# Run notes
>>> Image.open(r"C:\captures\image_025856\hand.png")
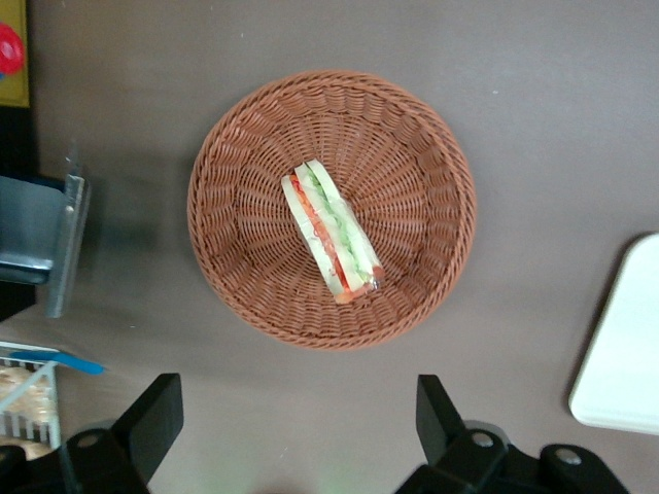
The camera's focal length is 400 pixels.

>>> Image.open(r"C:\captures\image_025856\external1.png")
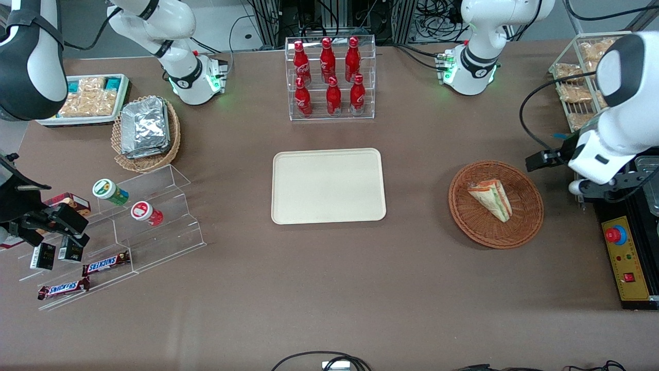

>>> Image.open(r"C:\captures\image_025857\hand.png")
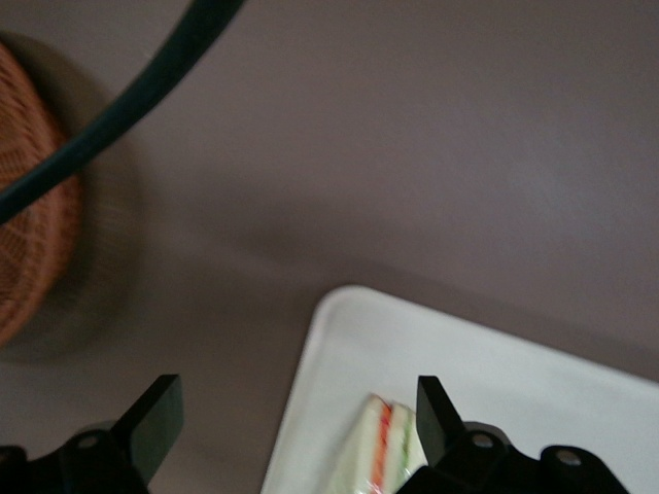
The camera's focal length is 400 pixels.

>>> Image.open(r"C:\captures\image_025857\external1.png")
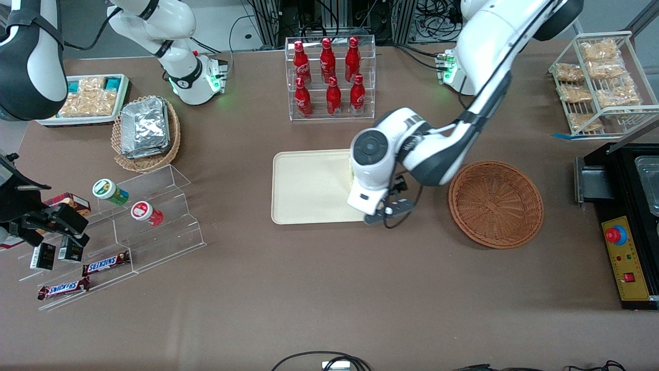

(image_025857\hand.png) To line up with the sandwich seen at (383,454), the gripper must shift right.
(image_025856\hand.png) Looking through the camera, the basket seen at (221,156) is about 403 millimetres away.
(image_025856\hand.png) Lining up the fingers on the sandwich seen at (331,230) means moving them 13 millimetres to the right and 36 millimetres up.
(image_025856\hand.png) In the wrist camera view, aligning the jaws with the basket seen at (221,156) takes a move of 98 millimetres to the left and 108 millimetres up.
